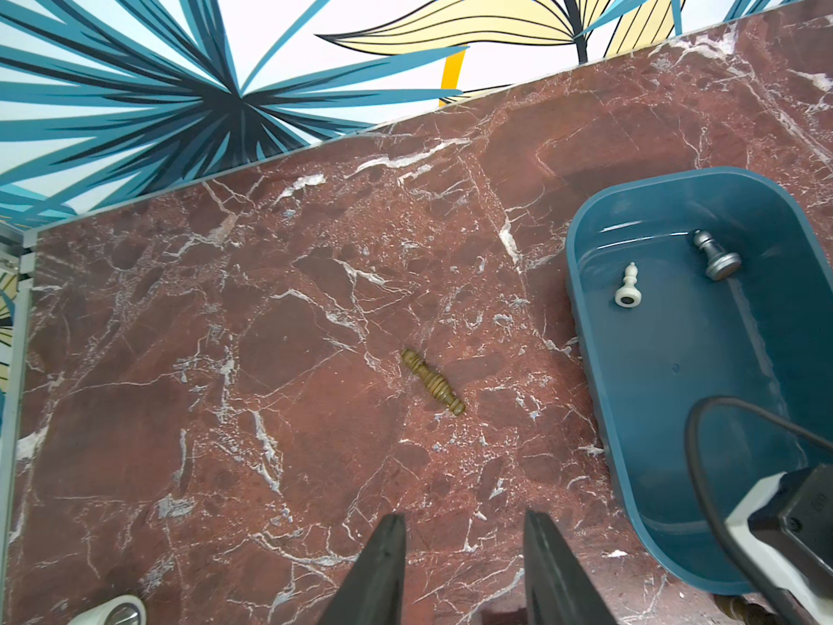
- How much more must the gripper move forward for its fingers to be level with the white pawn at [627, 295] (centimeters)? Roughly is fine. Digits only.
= 21
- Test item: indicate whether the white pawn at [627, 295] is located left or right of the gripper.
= right
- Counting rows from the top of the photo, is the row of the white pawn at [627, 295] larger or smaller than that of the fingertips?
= smaller
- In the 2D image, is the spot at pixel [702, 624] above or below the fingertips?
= below
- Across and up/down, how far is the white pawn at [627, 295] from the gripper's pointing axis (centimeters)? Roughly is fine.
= right by 13 and down by 3
